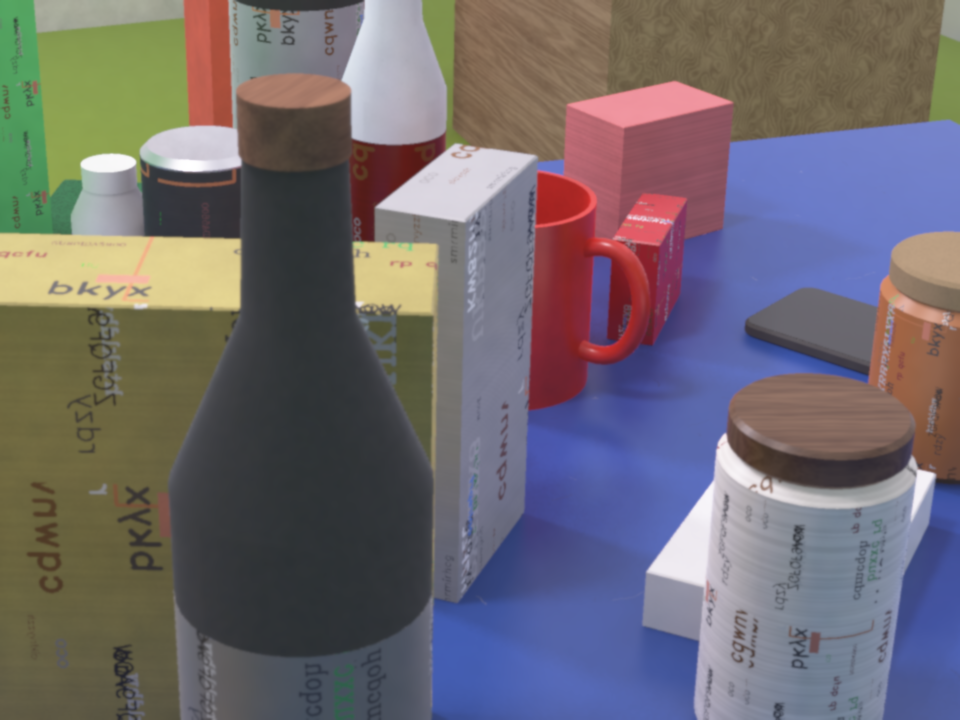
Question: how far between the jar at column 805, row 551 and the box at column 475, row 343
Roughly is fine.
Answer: About 178 mm apart.

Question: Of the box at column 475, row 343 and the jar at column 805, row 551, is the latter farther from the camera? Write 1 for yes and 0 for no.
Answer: 0

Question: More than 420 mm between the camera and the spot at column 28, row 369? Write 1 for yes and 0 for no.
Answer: 1

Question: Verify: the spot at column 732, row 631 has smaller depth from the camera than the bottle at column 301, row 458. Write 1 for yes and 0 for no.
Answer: 0

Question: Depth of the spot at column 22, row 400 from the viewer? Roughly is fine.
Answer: Somewhere near 612 mm.

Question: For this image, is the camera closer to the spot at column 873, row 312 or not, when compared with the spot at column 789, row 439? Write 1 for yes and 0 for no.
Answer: 0

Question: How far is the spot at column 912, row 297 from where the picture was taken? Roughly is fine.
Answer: About 890 mm.

